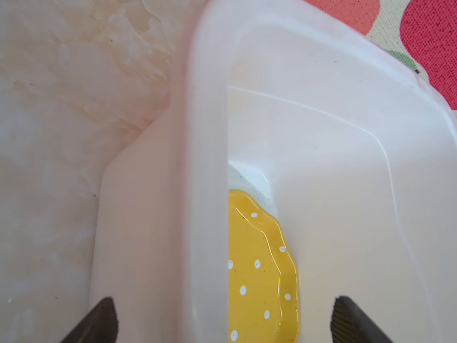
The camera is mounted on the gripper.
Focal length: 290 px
From the hand's current position, the yellow white-dotted plate seen at (262,266) is to the right.
The forward offset of the yellow white-dotted plate seen at (262,266) from the gripper's fingertips along the approach axis is one hundred forty-three millimetres.
